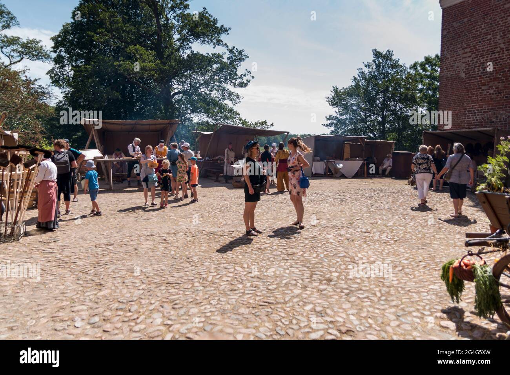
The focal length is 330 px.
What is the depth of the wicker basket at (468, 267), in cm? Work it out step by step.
Edge pixels: (476, 253), (459, 278)
Physical size ≈ 28.6 cm
Size in the image = √((476 - 459)² + (278 - 253)²) = 30 px
Distance from the camera = focal length × physical size / size in the image = 330 × 28.6 / 30 = 314.6 cm
